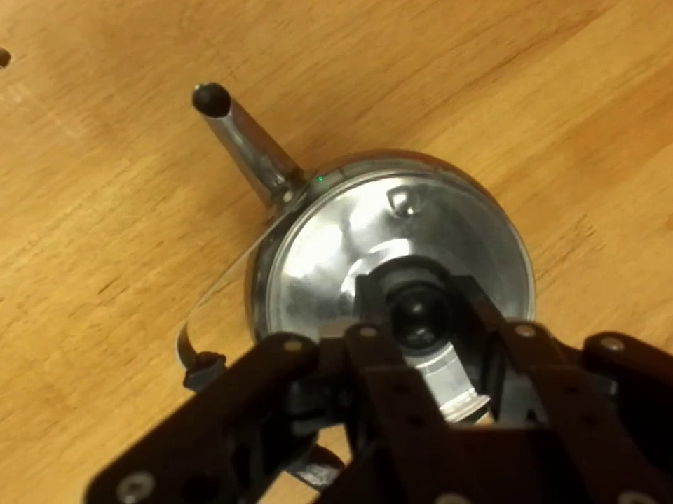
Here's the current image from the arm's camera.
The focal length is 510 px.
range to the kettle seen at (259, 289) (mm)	174
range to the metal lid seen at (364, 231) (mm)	170
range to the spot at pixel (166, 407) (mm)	253
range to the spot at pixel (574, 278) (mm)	277
